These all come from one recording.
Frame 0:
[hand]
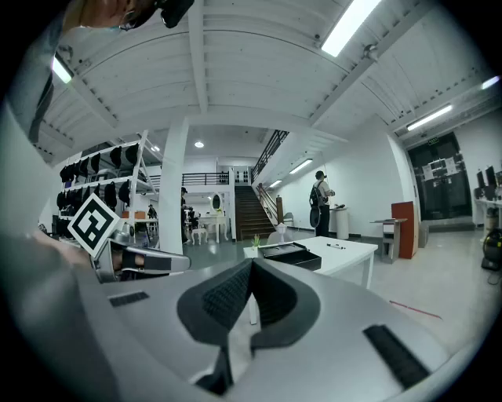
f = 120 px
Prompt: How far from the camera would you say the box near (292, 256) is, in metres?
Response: 0.57 meters

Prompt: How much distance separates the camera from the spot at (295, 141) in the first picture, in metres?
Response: 2.75 meters

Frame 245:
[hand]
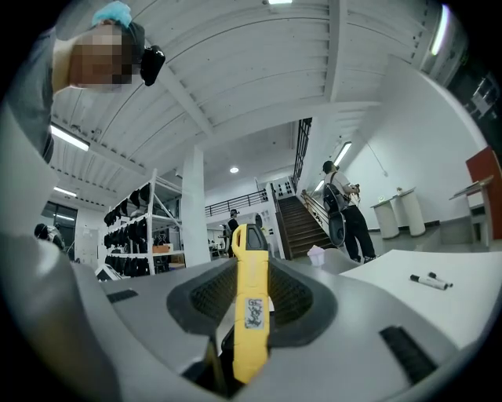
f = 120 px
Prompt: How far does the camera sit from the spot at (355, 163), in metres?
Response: 2.64 meters

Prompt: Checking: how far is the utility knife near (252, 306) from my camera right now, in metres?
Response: 0.09 meters

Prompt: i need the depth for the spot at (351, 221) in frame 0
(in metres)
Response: 2.43 meters

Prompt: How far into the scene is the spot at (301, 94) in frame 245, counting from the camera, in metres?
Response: 1.44 meters

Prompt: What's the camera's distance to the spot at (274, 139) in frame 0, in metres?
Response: 4.08 meters

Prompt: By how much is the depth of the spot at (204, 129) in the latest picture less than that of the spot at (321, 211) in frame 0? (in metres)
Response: 0.80 meters

